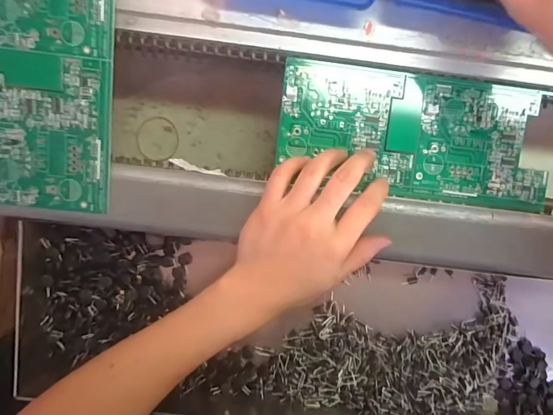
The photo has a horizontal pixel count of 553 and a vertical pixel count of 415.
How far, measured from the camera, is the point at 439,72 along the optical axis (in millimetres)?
305

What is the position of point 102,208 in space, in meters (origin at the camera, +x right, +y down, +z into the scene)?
(-0.130, 0.001, 0.308)

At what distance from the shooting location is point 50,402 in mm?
294

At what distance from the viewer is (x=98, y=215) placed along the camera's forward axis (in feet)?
1.020

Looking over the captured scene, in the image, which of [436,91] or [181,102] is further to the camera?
[181,102]

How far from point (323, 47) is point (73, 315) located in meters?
0.312

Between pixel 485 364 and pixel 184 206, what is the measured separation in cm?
30.2

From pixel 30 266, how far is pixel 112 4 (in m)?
0.221

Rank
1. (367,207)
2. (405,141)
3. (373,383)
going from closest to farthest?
(367,207), (405,141), (373,383)

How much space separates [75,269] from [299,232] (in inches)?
8.37

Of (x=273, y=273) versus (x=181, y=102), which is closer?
(x=273, y=273)

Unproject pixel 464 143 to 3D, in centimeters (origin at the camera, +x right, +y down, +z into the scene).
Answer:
(15.1, -5.1, 30.6)

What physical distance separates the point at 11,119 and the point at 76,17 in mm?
86

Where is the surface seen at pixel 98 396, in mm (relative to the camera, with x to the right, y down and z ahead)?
(-130, 139, 291)

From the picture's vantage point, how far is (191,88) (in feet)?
1.368

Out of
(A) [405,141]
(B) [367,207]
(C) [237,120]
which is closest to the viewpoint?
(B) [367,207]

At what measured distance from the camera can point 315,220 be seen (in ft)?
0.896

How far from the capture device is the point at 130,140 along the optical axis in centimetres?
42.3

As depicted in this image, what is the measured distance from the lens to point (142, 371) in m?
0.289

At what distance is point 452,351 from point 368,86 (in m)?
0.250

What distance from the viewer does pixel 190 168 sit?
0.320 meters

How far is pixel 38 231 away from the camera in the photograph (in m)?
0.345
